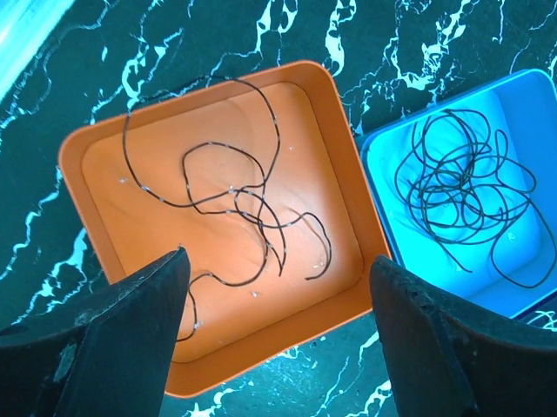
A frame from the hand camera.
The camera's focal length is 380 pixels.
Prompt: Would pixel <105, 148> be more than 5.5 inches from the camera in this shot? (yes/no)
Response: Yes

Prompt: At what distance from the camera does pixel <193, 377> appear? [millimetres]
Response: Around 267 millimetres

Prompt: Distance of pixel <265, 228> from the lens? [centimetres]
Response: Around 30.7 centimetres

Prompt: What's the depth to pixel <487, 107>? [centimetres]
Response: Around 35.1 centimetres

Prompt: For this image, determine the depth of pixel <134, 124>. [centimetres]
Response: Around 26.4 centimetres

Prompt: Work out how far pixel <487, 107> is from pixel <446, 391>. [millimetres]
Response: Around 345 millimetres

